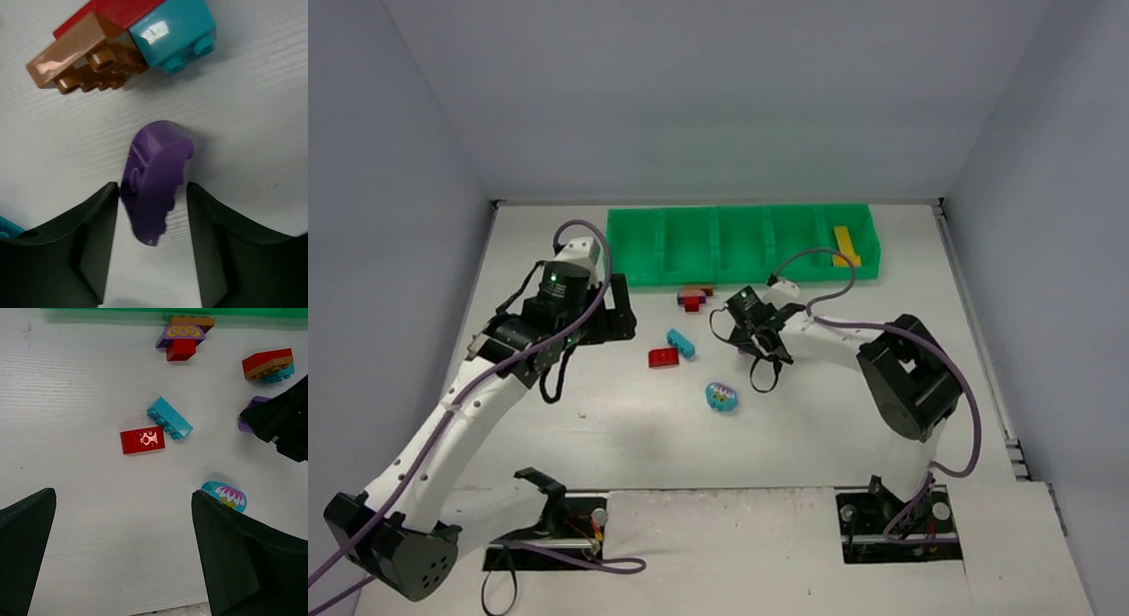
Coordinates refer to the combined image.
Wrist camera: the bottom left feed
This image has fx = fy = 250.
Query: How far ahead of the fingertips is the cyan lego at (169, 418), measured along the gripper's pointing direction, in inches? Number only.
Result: 7.2
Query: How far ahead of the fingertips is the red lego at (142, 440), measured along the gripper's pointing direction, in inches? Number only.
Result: 6.5
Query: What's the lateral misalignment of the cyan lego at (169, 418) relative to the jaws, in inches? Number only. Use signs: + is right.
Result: 2.2
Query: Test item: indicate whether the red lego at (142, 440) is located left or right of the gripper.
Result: right
